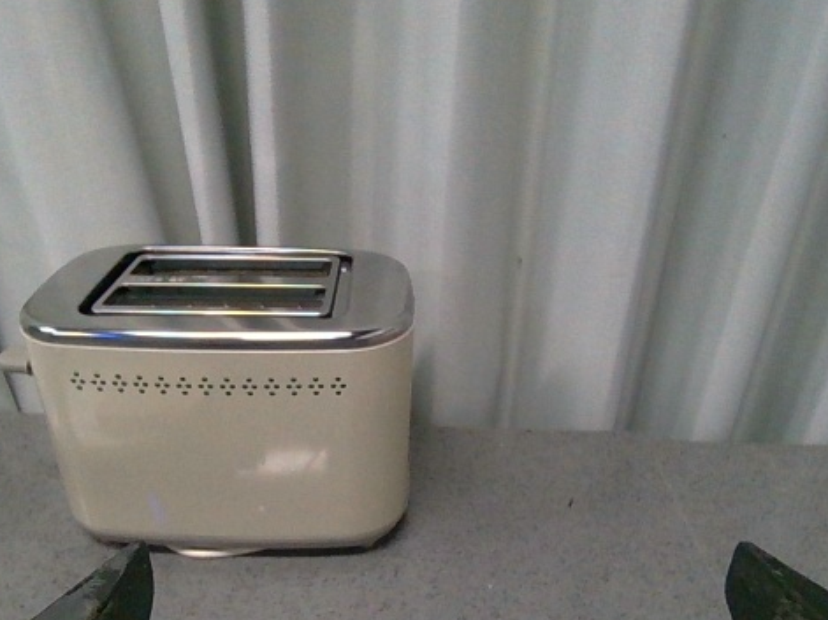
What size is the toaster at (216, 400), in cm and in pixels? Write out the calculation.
Actual span ≈ 23.7 cm
Endpoints: (43, 400), (410, 400)
Apparent span = 410 − 43 = 367 px
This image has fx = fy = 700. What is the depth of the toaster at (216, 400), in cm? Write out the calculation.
Distance from the camera = focal length × actual span / apparent span = 700 × 23.7 / 367 = 45.2 cm
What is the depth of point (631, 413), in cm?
68.1
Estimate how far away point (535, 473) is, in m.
0.60
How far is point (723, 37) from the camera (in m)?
0.51
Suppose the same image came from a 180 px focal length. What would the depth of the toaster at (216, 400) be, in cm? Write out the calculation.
Distance from the camera = focal length × actual span / apparent span = 180 × 23.7 / 367 = 11.6 cm
